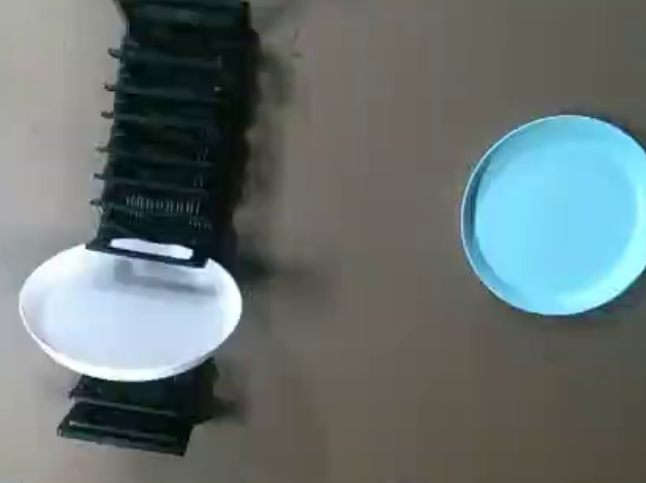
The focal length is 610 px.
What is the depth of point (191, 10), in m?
0.520
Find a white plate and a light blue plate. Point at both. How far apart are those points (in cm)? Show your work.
White plate: pixel (116, 318), depth: about 52.6 cm
Light blue plate: pixel (564, 199), depth: about 57.5 cm
Gap in the image plane: about 42.7 cm
Depth gap = 57.5 - 52.6 = 4.9 cm
Total distance = sqrt(gap in the image plane^2 + depth gap^2) = sqrt(42.7^2 + 4.9^2) = 43.0 cm
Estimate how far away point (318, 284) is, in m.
0.602
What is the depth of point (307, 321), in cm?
60.7
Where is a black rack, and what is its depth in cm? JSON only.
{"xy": [174, 152], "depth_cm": 55.9}
